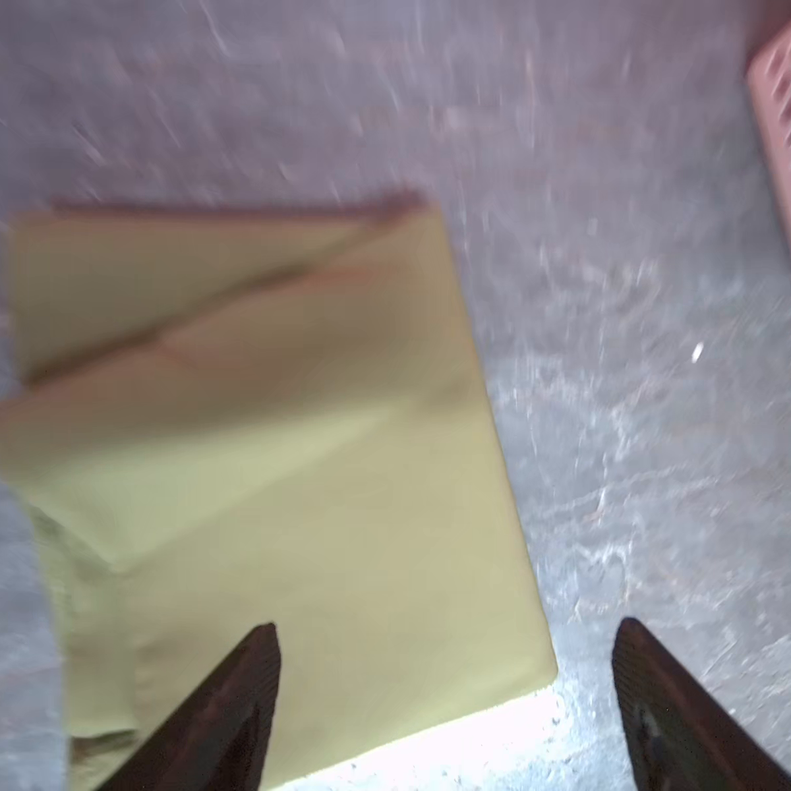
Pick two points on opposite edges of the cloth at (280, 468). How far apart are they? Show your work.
True size ≈ 19.8 cm
Edge pixels: (34, 532), (490, 415)
Size in pixels = √((490 − 34)² + (532 − 415)²) = 471 px
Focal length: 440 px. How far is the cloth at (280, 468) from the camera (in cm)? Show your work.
Distance from the camera = focal length × true size / size in pixels = 440 × 19.8 / 471 = 18.5 cm
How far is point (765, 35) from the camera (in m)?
0.311
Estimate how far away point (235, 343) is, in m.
0.184
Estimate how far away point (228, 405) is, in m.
0.182
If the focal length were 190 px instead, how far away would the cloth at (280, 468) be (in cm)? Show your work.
Distance from the camera = focal length × true size / size in pixels = 190 × 19.8 / 471 = 8.0 cm
